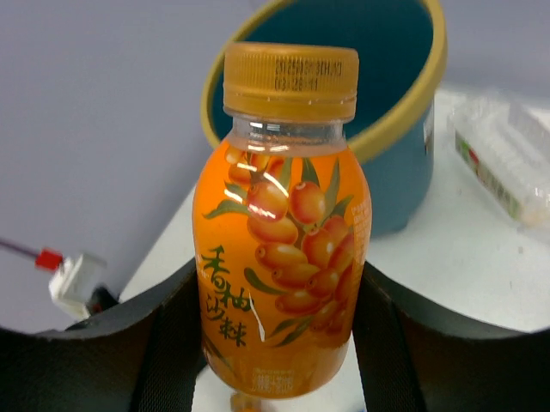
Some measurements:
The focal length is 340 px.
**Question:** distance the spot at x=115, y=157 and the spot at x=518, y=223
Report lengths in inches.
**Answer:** 25.8 inches

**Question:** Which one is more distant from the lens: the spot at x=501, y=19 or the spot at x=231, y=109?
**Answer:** the spot at x=501, y=19

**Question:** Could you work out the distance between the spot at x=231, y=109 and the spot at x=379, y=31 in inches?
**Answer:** 13.6 inches

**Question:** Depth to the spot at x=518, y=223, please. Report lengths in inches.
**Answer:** 17.1 inches

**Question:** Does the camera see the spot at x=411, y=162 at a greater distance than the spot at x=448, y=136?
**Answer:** no

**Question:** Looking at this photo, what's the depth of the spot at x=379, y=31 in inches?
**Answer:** 14.6 inches

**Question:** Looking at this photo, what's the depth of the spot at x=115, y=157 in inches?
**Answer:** 24.5 inches

